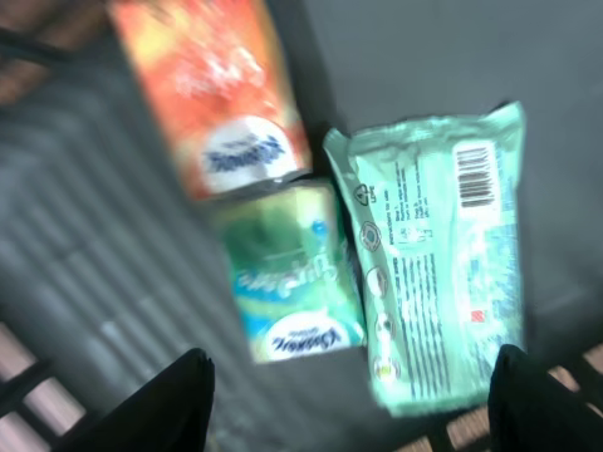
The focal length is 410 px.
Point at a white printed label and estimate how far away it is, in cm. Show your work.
Position in the image: (245, 152)
Edges: (200, 163), (288, 139)
Span in pixels = √((288 − 200)² + (163 − 139)²) = 91 px
Actual span ≈ 3.5 cm
Distance from the camera = focal length × actual span / span in pixels = 410 × 3.5 / 91 = 15.8 cm
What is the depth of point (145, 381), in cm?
21.8
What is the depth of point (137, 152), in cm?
18.5
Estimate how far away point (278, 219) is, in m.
0.165
